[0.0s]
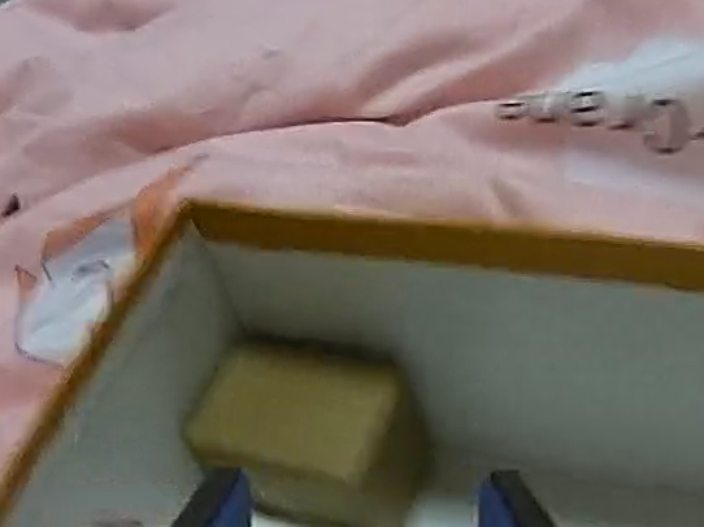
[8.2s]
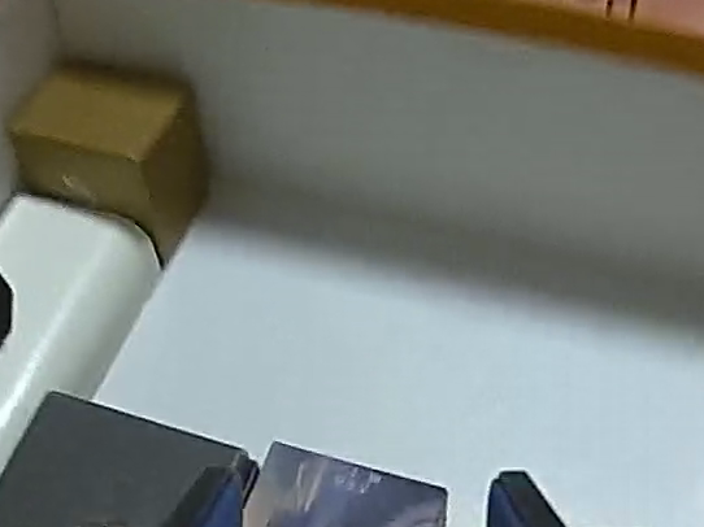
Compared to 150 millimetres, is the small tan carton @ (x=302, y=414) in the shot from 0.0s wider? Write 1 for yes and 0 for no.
0
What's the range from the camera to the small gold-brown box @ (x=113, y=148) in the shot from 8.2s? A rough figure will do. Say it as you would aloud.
three hundred thirty-seven millimetres
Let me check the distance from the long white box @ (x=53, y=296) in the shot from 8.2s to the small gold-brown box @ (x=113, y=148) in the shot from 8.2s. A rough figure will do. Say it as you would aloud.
fifty-seven millimetres
